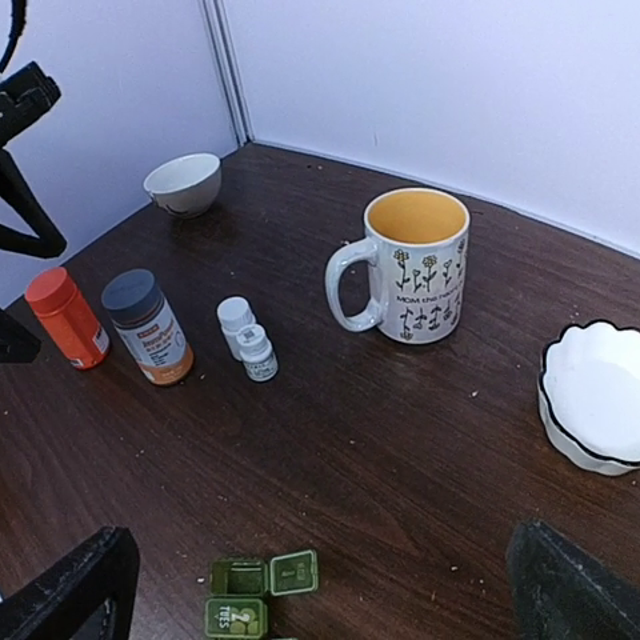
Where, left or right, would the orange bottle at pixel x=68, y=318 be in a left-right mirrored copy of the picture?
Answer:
right
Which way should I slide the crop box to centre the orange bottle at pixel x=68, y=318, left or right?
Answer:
left
